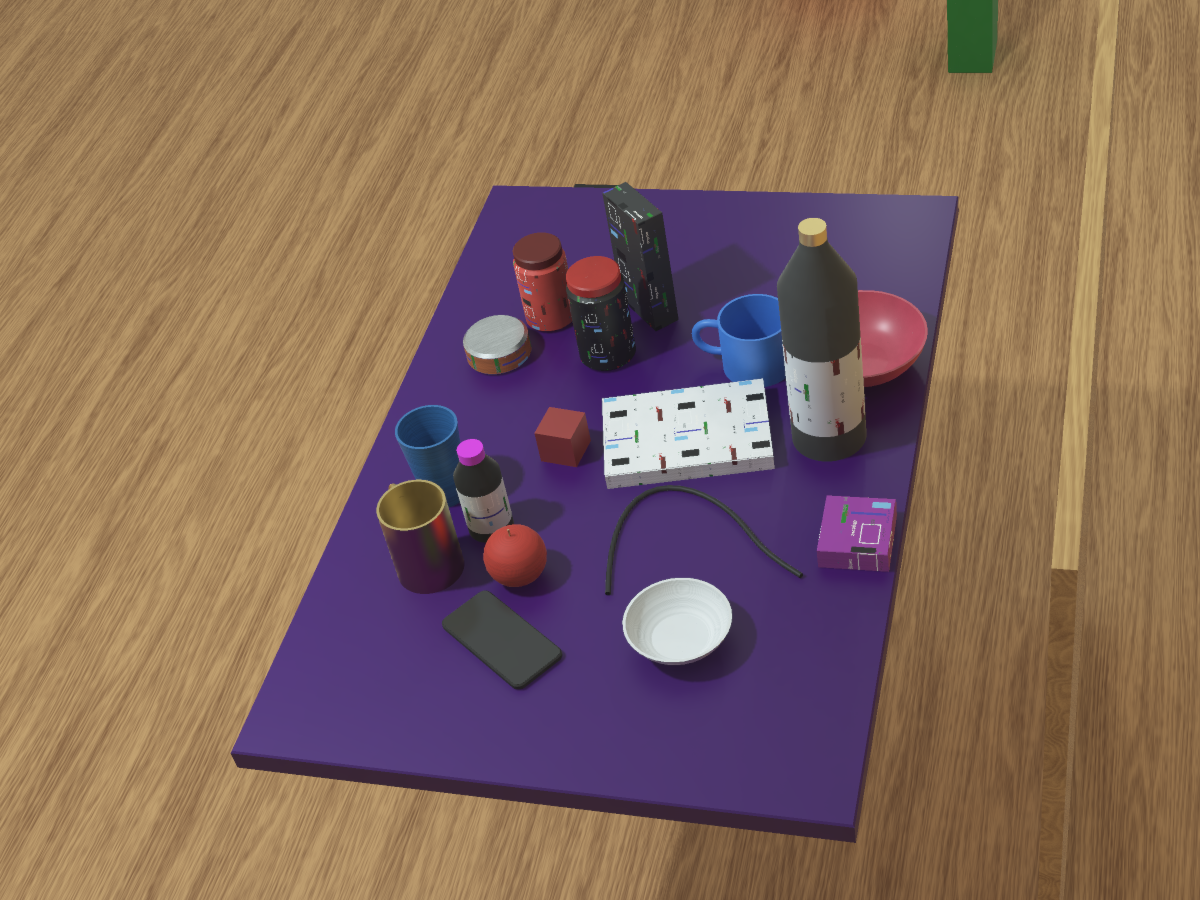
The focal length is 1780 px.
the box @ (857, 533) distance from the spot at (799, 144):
7.4 feet
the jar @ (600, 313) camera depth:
7.2 feet
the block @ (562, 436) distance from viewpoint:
6.9 feet
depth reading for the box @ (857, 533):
6.4 feet
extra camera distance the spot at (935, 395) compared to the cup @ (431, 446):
4.5 feet
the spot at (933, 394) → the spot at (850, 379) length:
4.7 feet
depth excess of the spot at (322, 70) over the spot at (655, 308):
7.6 feet
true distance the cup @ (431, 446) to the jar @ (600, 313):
1.0 feet
